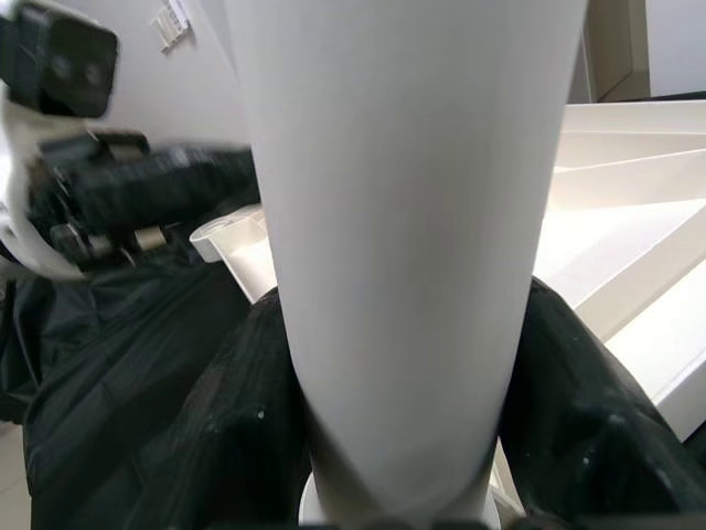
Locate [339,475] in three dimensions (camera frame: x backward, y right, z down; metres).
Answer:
(-0.068, -0.002, 0.033)

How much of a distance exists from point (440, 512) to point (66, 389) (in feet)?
1.263

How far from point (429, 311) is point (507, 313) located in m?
0.012

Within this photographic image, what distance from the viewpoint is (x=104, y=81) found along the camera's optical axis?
0.186m

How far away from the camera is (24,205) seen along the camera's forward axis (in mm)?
176

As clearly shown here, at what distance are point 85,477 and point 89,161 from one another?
199mm

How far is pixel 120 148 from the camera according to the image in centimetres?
18.6

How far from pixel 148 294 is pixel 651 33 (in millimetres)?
542

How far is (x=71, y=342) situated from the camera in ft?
1.400

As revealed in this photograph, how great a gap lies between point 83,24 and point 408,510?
0.205 meters

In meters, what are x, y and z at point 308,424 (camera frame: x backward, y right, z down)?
(-0.067, -0.007, 0.025)

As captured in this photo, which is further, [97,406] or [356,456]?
[97,406]

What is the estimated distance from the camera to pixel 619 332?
22.6 cm

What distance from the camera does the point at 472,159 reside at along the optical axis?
5.3 cm

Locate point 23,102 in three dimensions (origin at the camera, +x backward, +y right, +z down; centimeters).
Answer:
(-17.4, -12.8, -6.1)

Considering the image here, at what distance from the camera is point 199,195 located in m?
0.175

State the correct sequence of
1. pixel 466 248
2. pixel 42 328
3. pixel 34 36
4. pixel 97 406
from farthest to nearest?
pixel 42 328, pixel 97 406, pixel 34 36, pixel 466 248

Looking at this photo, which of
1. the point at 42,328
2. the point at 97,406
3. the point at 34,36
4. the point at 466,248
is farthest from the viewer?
the point at 42,328

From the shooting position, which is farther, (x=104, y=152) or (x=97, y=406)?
(x=97, y=406)

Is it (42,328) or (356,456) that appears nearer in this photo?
(356,456)

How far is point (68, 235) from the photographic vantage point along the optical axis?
0.173 m

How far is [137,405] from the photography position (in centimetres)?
31.8

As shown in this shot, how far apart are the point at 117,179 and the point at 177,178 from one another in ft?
0.073
